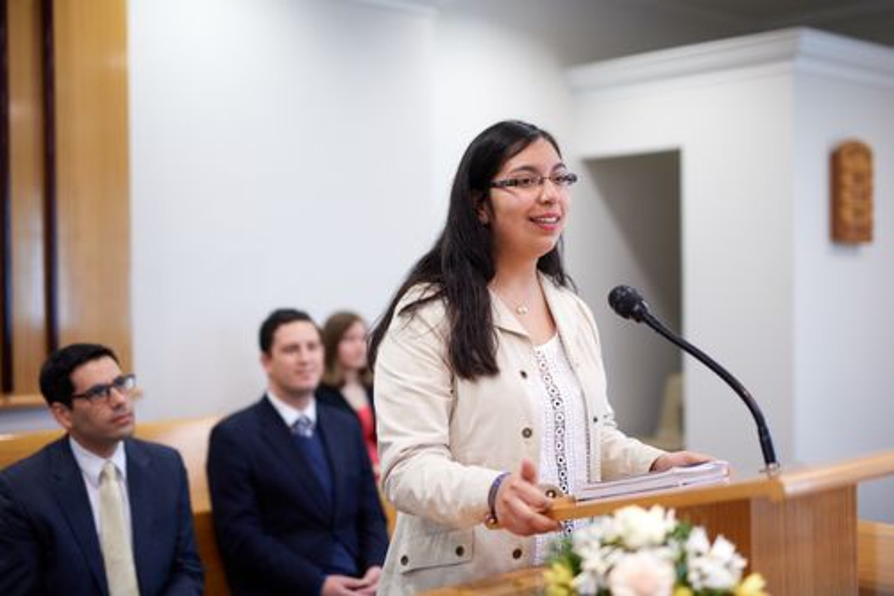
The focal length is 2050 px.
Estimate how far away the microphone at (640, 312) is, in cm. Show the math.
Edge pixels: (610, 289), (779, 464)
Actual span parallel to the image plane ≈ 35.6 cm
Span in pixels = √((779 − 610)² + (464 − 289)²) = 243 px
Distance = focal length × actual span / span in pixels = 2050 × 35.6 / 243 = 300.3 cm
